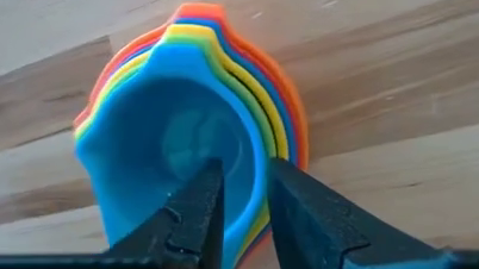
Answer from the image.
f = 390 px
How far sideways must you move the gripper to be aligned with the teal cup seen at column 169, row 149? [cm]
Left 2.8 centimetres.
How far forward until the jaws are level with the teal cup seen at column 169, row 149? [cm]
Around 4.4 centimetres.
